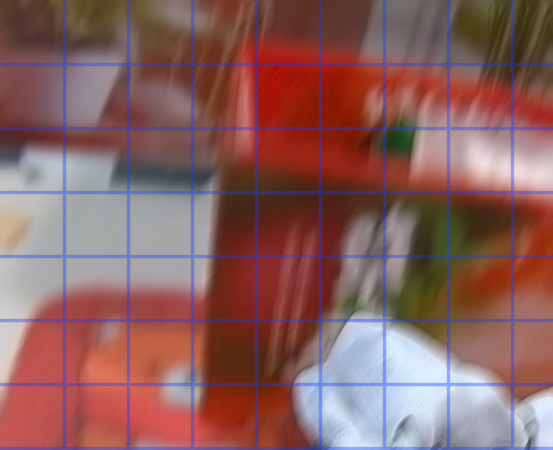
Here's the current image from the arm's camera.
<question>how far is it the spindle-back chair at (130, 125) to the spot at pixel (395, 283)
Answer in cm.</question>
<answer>50.6 cm</answer>
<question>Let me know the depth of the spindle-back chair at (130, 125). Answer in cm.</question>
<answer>68.4 cm</answer>
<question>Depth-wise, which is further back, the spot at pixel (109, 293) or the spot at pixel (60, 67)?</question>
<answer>The spot at pixel (60, 67)</answer>
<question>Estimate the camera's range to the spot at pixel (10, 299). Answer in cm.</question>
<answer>34.5 cm</answer>
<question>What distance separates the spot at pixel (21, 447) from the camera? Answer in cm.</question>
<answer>25.0 cm</answer>
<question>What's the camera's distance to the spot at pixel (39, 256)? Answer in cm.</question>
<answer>39.1 cm</answer>
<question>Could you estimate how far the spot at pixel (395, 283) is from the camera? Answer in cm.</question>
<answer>24.5 cm</answer>
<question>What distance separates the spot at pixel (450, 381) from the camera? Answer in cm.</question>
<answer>14.3 cm</answer>
